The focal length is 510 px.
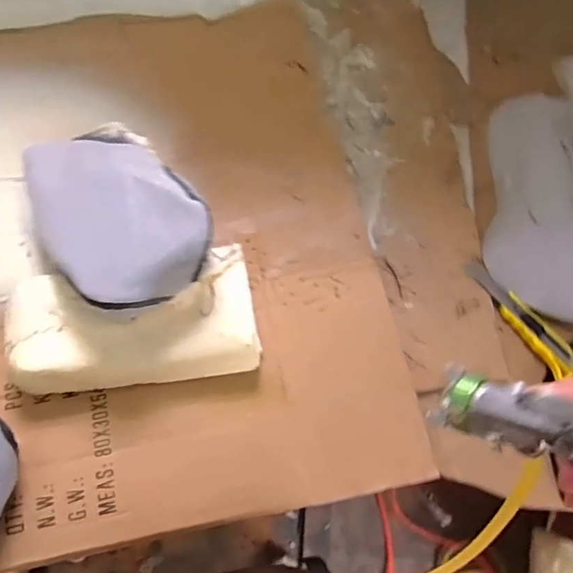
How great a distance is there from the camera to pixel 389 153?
0.774m

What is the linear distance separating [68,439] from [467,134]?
0.698m

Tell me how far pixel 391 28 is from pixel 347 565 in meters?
1.126

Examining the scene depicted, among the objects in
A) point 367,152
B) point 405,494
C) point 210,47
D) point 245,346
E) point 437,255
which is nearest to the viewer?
point 245,346

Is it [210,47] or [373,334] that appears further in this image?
[210,47]

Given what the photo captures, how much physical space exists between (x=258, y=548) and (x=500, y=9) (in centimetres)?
121.1

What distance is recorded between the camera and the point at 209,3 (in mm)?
923

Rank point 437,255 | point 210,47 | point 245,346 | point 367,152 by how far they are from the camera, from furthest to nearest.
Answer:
point 210,47 > point 367,152 > point 437,255 > point 245,346

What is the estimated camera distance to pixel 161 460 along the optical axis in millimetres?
581

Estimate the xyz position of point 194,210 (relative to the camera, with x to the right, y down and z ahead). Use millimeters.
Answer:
(-101, -78, 577)

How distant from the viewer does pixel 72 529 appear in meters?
0.537

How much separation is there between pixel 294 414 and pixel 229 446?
8.6 centimetres

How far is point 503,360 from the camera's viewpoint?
64.2 cm

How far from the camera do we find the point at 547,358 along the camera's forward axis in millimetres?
637

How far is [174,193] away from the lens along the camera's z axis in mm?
591

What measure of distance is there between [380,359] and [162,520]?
12.54 inches

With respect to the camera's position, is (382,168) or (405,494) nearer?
(382,168)

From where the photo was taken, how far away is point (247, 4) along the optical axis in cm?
90.8

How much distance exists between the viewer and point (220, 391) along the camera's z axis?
0.616 m

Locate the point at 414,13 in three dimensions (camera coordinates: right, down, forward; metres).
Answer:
(0.207, -0.434, 0.902)

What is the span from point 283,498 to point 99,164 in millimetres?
449

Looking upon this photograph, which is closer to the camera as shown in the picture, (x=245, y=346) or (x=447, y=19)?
(x=245, y=346)

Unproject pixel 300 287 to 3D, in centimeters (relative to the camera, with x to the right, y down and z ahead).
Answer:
(1.8, 0.6, 67.0)
